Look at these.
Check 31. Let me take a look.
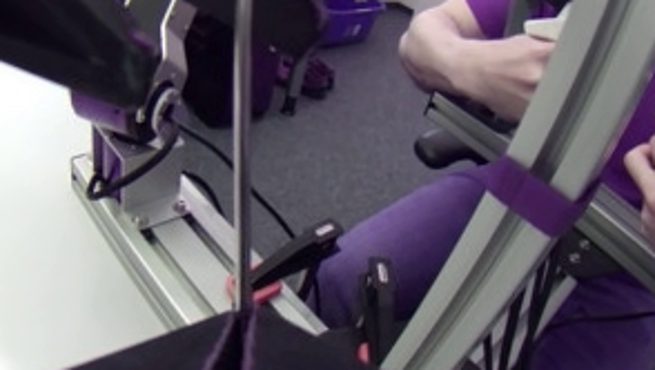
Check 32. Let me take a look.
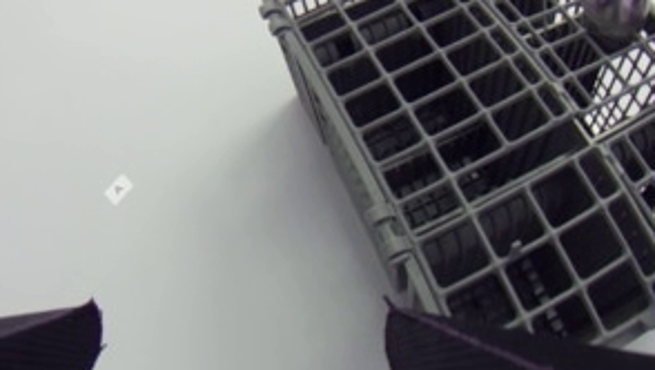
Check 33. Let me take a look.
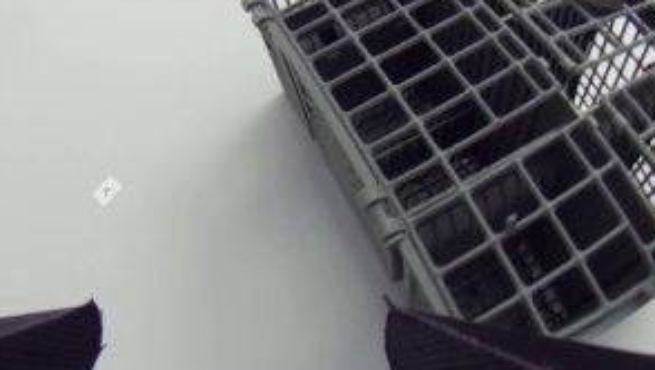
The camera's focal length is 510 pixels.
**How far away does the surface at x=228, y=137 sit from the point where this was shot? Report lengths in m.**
Somewhere near 0.315 m.

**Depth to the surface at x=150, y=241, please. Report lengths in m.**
0.291 m or so.

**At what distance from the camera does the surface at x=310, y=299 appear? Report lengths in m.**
About 0.262 m.

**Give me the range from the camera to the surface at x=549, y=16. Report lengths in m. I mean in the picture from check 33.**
I'd estimate 0.176 m.

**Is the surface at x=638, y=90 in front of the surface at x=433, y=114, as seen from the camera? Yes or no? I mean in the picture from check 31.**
Yes.

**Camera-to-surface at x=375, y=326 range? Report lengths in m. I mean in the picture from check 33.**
Its depth is about 0.252 m.

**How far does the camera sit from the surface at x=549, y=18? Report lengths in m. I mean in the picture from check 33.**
0.175 m.

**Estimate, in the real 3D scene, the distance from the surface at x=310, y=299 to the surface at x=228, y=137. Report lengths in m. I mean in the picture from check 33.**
Roughly 0.118 m.

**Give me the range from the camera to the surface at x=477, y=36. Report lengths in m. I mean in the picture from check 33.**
0.177 m, roughly.

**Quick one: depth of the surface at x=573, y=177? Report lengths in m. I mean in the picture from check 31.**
Its depth is about 0.148 m.

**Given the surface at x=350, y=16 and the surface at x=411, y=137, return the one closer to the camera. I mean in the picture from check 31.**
That's the surface at x=411, y=137.

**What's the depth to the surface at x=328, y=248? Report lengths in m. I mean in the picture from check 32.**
The depth is 0.278 m.

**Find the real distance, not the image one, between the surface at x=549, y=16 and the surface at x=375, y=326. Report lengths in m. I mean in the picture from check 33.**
That's roughly 0.168 m.

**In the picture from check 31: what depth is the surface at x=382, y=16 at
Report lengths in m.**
It's 3.595 m away.

